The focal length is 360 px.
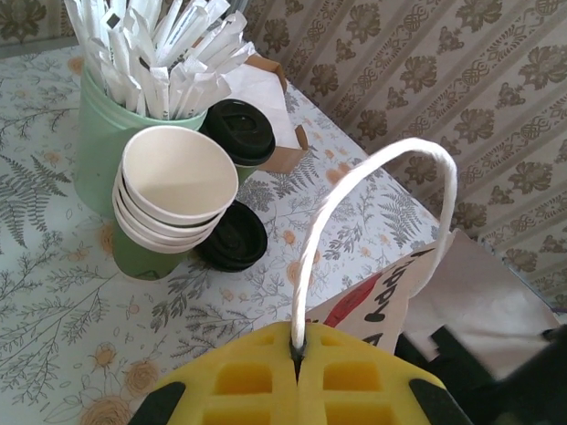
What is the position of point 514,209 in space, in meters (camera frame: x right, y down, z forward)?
(0.455, -0.006, 0.686)

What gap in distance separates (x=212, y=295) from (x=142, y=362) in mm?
97

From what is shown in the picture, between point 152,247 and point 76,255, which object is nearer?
point 152,247

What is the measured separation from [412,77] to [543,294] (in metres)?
0.54

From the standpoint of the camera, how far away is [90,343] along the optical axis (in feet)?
1.05

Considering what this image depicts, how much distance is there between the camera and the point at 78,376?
30.2 centimetres

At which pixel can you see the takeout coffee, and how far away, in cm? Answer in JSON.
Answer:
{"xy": [237, 130], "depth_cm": 38.1}

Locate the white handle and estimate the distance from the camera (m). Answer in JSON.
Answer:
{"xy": [360, 174], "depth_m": 0.077}

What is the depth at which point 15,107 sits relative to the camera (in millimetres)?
407

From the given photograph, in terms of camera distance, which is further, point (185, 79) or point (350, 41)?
point (350, 41)

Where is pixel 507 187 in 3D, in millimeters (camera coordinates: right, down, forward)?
(431, -48, 672)

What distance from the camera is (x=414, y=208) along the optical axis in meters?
0.69

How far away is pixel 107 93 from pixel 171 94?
5.8 cm

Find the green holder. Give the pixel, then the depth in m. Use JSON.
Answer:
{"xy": [100, 138], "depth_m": 0.306}

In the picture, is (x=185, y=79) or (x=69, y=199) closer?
(x=185, y=79)

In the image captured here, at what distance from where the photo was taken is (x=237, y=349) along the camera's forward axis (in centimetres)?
7.7

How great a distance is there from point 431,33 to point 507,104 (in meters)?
0.18

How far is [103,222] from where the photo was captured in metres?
0.38

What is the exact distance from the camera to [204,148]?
0.31m

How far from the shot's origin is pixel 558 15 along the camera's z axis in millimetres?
516
